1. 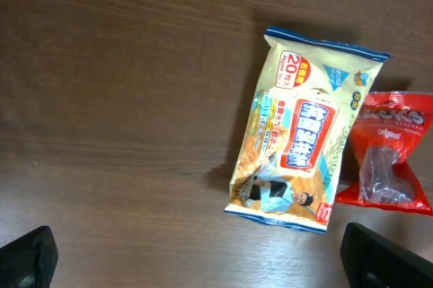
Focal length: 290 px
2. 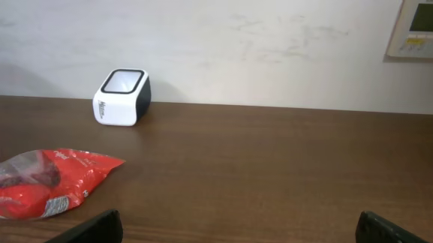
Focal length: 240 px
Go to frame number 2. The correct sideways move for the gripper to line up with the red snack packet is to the left.
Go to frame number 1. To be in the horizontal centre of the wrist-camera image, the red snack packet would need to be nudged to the left.
